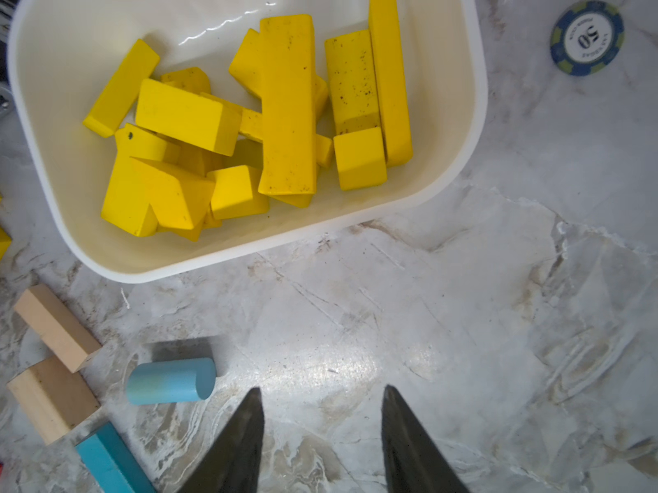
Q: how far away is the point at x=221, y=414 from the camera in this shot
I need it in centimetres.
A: Relative to the camera, the point at x=221, y=414 sits at a depth of 24.0 centimeters.
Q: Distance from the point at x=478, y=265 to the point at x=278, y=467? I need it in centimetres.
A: The actual distance between the point at x=278, y=467 and the point at x=478, y=265 is close to 22.9 centimeters.
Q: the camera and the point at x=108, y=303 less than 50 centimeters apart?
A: Yes
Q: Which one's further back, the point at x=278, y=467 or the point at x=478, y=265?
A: Of the point at x=278, y=467 and the point at x=478, y=265, the one farther from the camera is the point at x=278, y=467.
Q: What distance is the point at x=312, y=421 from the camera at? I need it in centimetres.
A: In this image, the depth of the point at x=312, y=421 is roughly 23.2 centimeters.
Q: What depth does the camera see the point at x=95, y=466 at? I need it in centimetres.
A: The distance between the lens and the point at x=95, y=466 is 24.4 centimeters.
